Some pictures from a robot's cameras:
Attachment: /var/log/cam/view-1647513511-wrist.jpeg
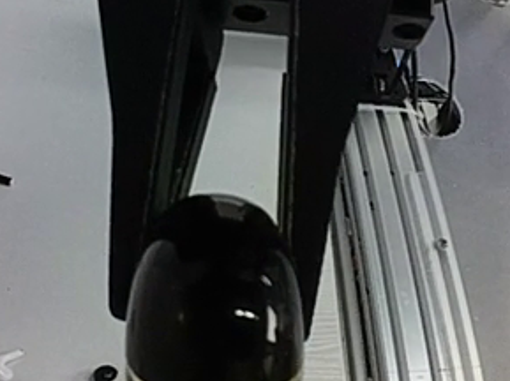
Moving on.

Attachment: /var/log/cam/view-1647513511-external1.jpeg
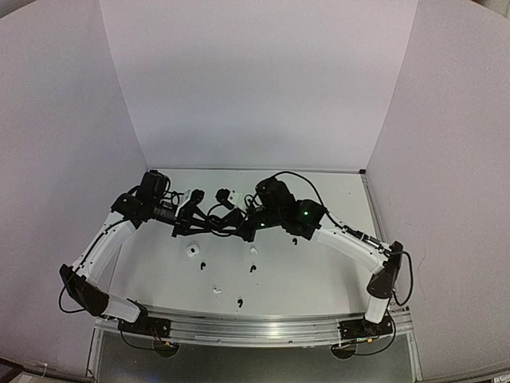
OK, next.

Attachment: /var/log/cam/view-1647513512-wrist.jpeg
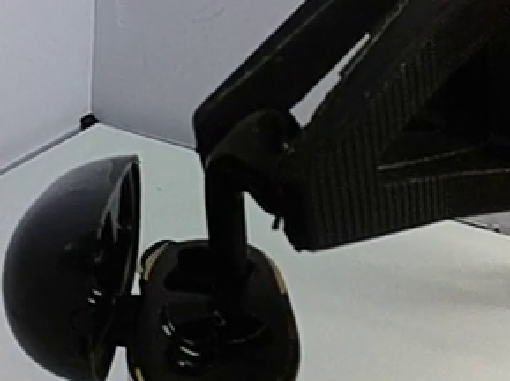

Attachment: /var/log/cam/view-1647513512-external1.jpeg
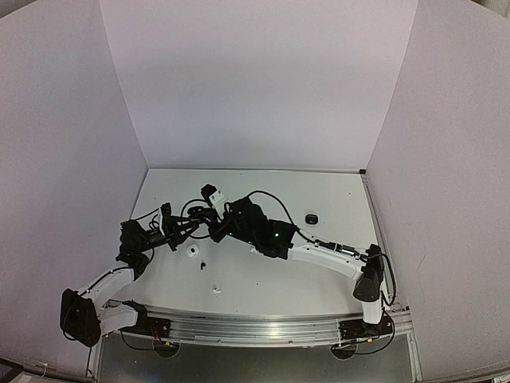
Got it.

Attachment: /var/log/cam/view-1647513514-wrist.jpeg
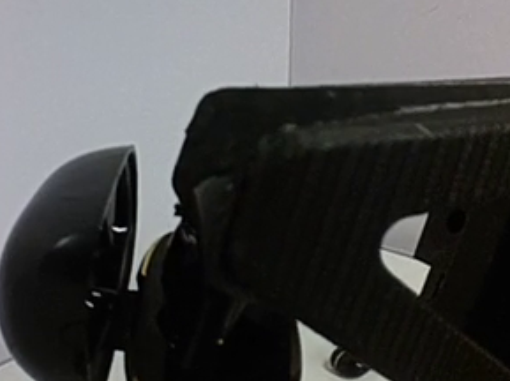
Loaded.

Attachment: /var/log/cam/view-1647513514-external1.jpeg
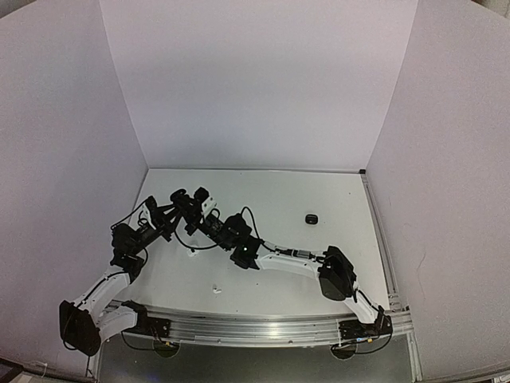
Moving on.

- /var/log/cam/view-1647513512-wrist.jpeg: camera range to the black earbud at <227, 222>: 95 mm
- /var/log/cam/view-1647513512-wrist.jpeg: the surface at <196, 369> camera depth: 79 mm
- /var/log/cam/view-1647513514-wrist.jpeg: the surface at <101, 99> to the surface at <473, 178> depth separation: 618 mm
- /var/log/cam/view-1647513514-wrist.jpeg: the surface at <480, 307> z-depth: 100 mm
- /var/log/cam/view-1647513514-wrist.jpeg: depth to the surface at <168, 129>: 788 mm
